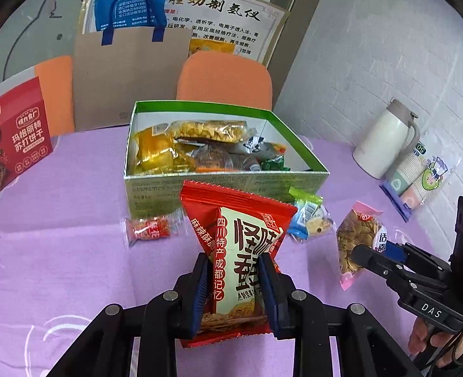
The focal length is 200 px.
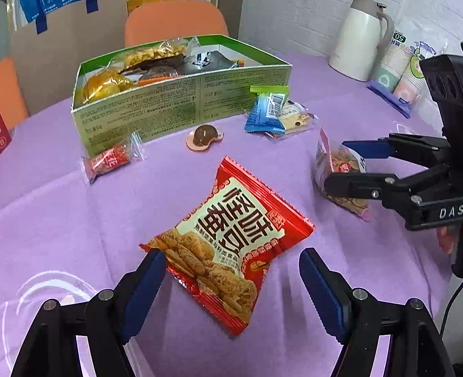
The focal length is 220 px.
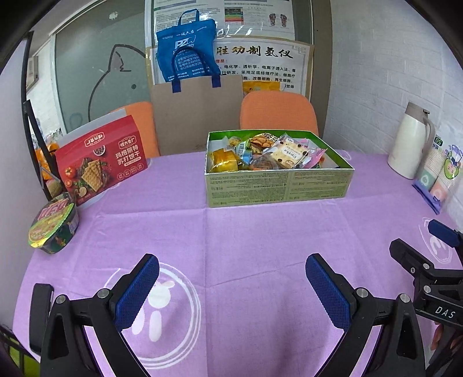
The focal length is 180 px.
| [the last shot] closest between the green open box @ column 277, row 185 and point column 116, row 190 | The green open box @ column 277, row 185. |
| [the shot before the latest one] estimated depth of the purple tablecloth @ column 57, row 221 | 16 cm. |
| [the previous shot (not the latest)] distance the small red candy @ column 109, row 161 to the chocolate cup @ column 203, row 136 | 10 cm. |
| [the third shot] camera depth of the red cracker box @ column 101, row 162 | 33 cm. |
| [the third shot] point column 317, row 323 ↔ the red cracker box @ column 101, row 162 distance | 51 cm. |
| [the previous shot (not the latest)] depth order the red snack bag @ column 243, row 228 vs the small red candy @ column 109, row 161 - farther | The small red candy. |
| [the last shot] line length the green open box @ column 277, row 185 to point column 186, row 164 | 25 cm. |
